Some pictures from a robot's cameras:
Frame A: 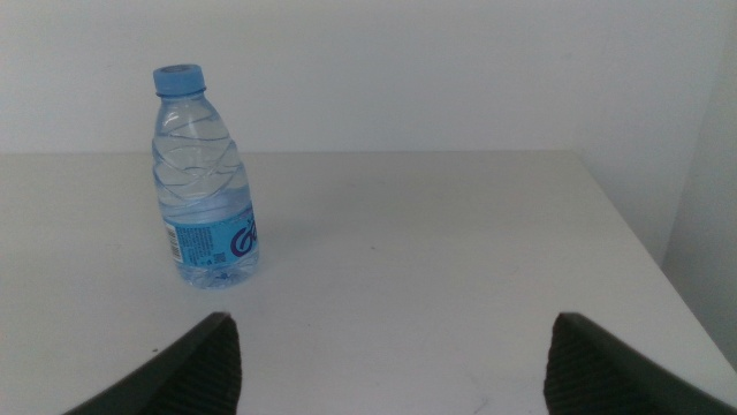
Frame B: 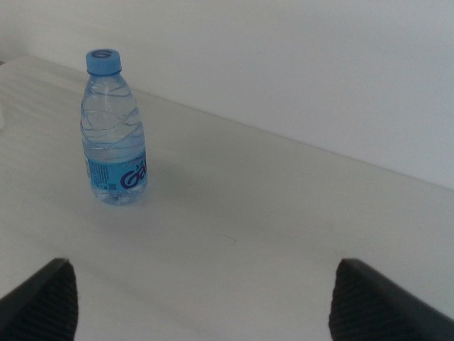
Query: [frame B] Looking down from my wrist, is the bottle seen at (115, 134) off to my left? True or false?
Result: true
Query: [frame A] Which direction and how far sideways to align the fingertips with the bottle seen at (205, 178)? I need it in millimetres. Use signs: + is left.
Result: +121
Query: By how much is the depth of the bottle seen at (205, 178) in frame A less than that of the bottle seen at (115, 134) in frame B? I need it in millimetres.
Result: 56
